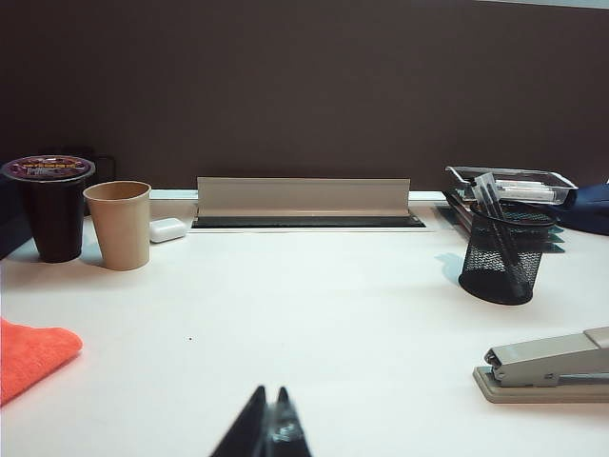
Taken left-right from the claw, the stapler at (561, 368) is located 20.4 cm right.
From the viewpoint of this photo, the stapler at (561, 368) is 34.3 cm away.
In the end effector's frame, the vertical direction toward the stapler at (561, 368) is down.
